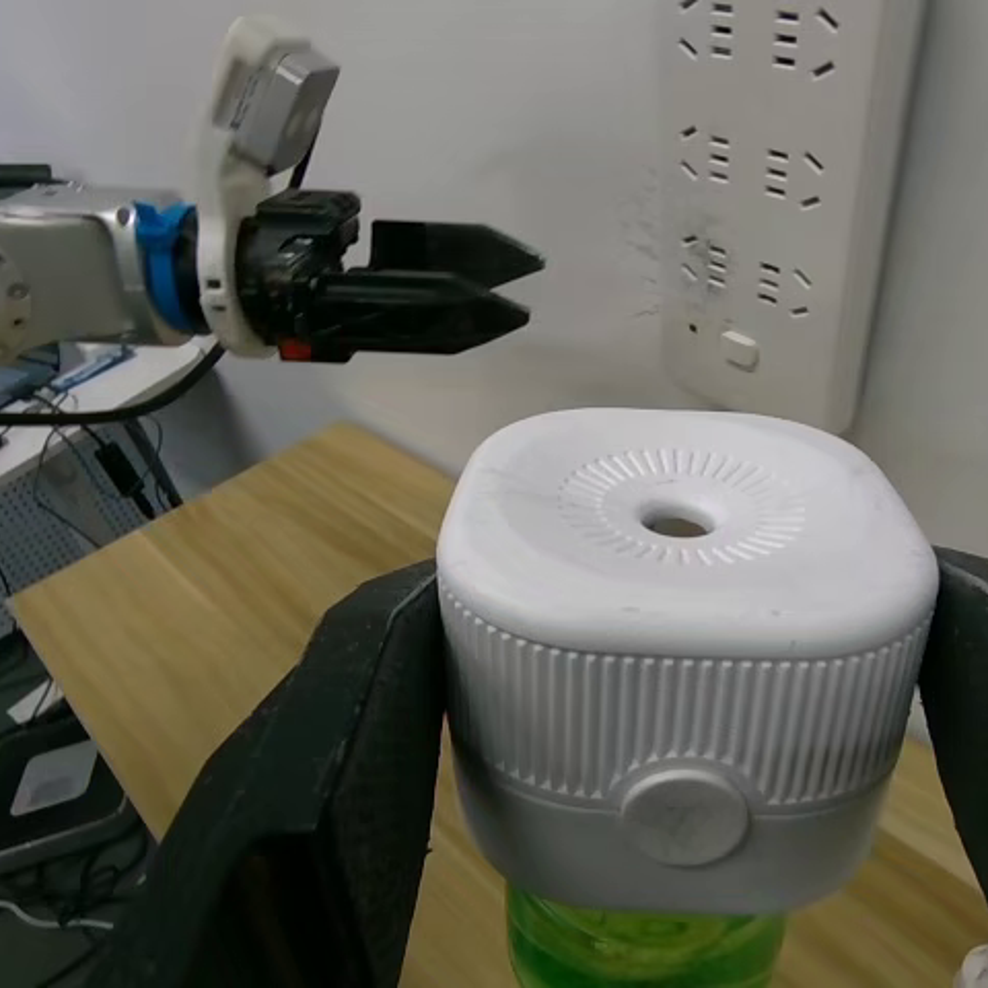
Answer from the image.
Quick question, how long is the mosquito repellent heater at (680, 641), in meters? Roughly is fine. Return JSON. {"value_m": 0.07}
